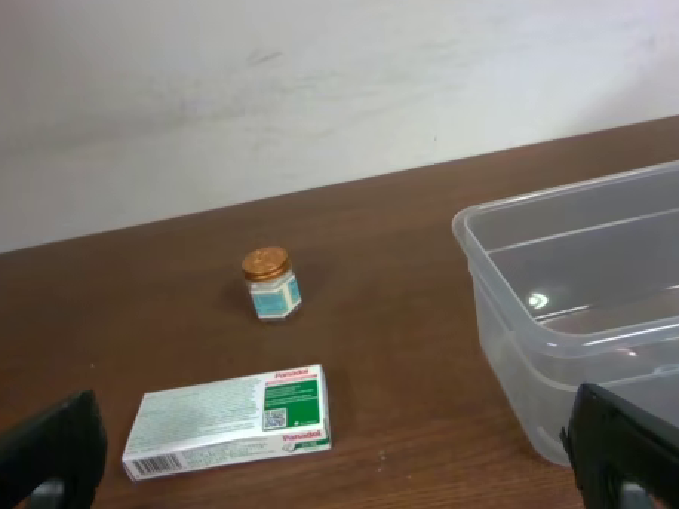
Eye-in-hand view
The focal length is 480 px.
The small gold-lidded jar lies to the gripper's left.
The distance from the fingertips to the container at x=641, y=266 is 0.304 m.
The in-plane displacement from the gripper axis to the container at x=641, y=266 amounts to 0.202 m to the right and 0.083 m down.
